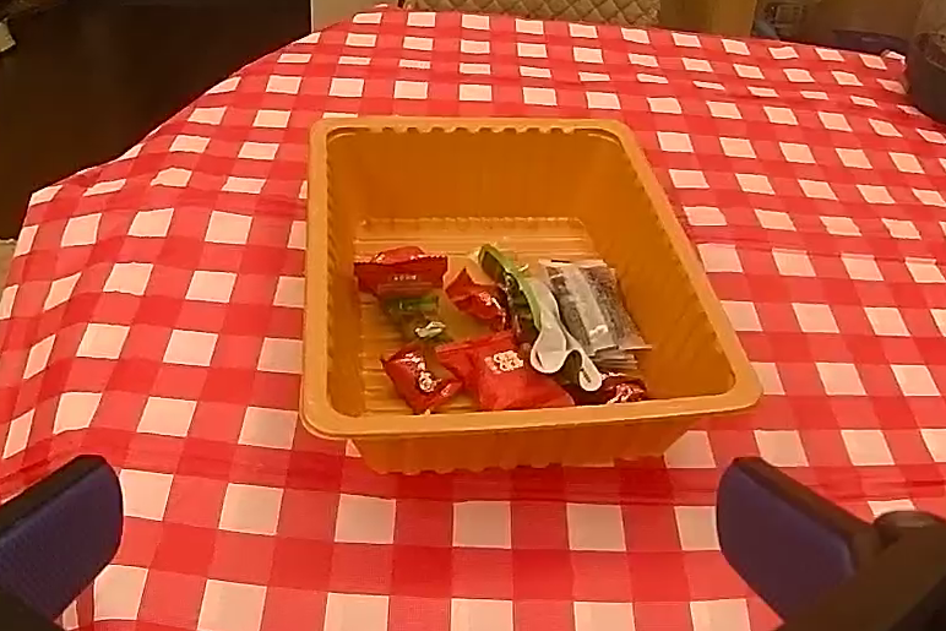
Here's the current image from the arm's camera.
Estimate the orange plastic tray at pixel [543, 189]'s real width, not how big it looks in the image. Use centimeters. Approximately 21.2 cm.
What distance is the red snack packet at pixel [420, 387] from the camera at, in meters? Approximately 0.473 m.
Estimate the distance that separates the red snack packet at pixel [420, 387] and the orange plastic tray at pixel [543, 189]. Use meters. Approximately 0.199 m.
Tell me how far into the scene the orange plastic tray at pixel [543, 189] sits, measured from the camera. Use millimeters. Approximately 616 mm.
